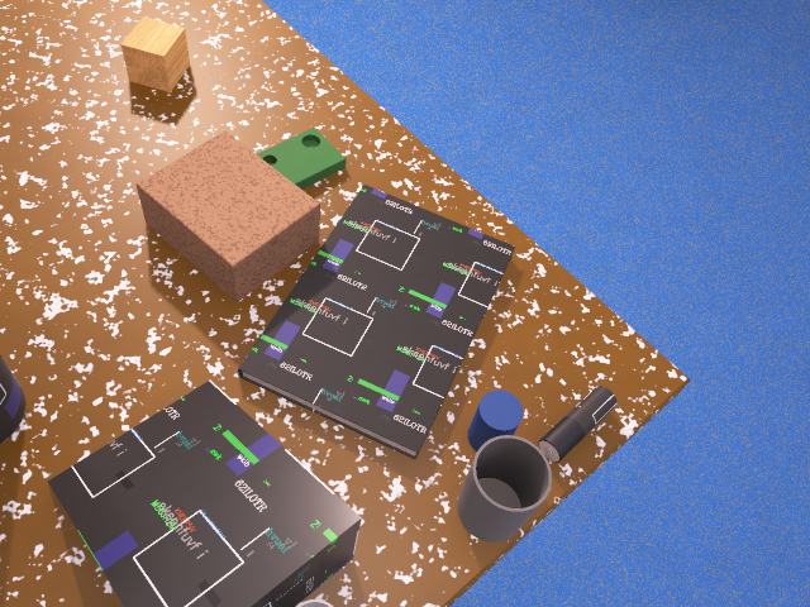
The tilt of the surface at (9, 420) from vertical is 0°.
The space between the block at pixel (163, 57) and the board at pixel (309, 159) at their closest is 126 millimetres.
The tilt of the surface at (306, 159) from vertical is 90°.
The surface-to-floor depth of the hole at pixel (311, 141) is 7 millimetres.
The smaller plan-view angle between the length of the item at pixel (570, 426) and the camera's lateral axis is 44°.
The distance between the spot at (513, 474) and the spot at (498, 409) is 48 millimetres.
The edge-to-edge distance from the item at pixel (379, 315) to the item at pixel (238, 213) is 9 millimetres.
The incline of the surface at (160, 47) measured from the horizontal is 1°.
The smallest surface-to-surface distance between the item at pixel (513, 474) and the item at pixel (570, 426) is 35 millimetres.
